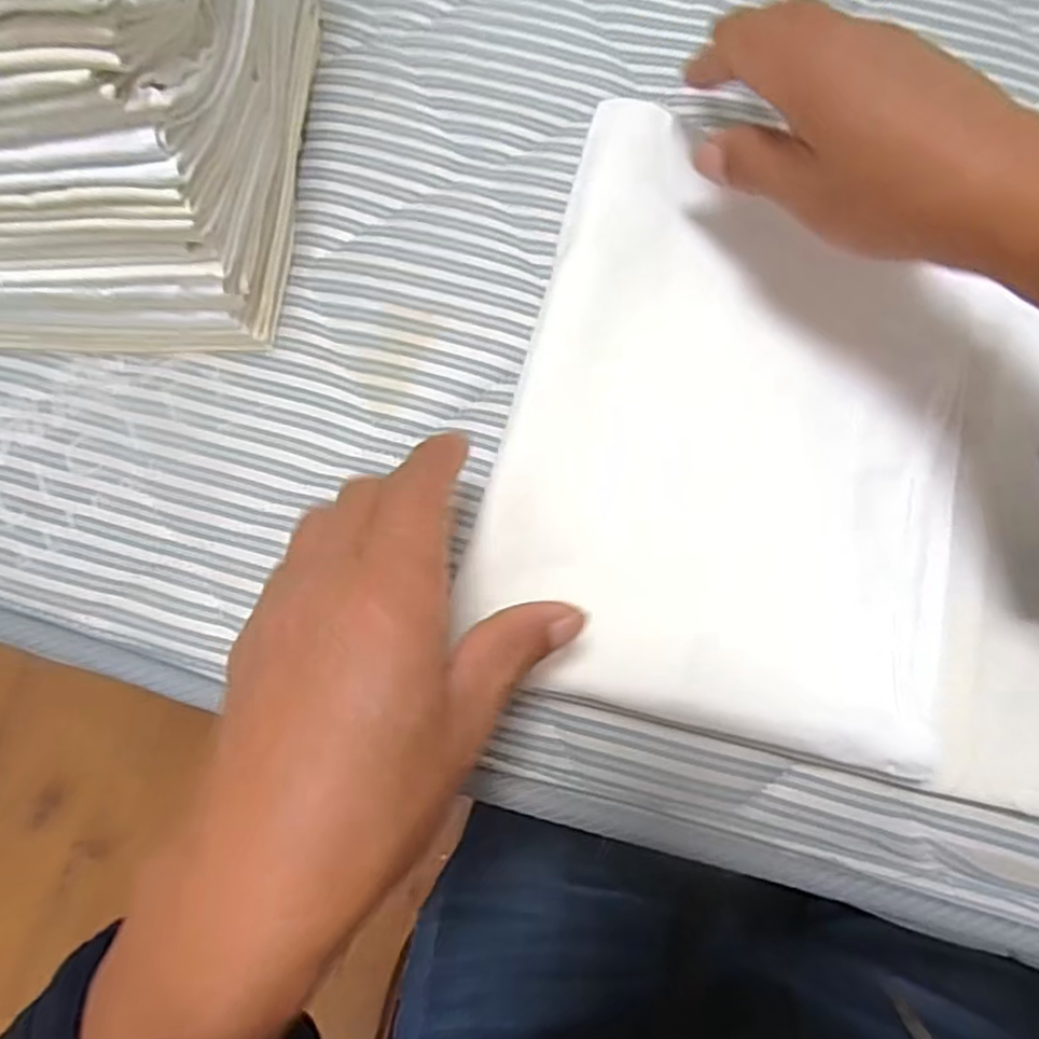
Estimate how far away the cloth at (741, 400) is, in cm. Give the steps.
Edge pixels: (677, 120), (535, 688)
True size: about 25.0 cm
Size in the image = sqrt((677 - 535)^2 + (688 - 120)^2) = 585 px
Focal length: about 730 px
Distance from the camera = focal length * true size / size in the image = 730 * 25.0 / 585 = 31.2 cm
